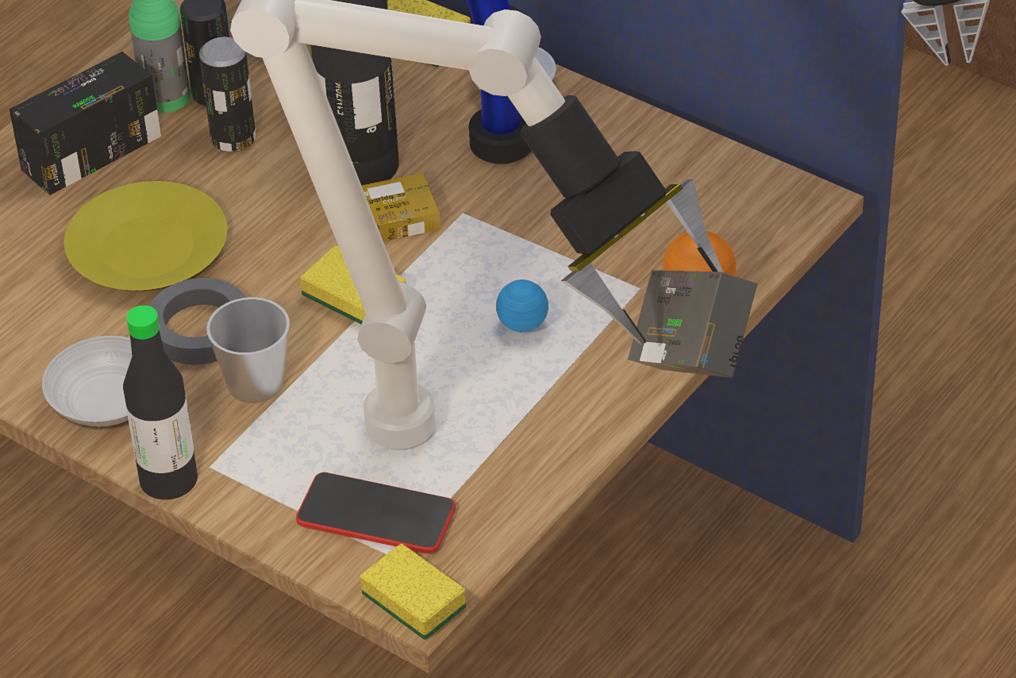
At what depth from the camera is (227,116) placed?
10.552ft

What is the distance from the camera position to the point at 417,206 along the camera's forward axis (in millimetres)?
3141

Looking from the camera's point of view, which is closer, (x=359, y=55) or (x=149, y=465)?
(x=149, y=465)

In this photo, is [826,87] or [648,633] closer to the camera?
[826,87]

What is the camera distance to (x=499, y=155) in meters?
3.217

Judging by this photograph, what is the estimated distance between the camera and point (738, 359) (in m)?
3.528

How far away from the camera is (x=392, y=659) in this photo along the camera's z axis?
11.456 feet

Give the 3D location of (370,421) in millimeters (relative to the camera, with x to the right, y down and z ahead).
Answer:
(-142, 85, 2894)

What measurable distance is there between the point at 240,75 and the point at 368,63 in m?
0.181

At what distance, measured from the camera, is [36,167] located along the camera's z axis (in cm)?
320.4

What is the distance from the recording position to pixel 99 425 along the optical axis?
2917mm

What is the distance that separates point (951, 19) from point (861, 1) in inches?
49.21

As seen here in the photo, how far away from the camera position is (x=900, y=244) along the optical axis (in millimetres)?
4013

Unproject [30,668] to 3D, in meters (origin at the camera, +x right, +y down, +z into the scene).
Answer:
(-0.595, 0.410, 3.498)

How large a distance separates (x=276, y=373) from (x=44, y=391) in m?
0.244

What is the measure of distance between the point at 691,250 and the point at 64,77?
1628 mm
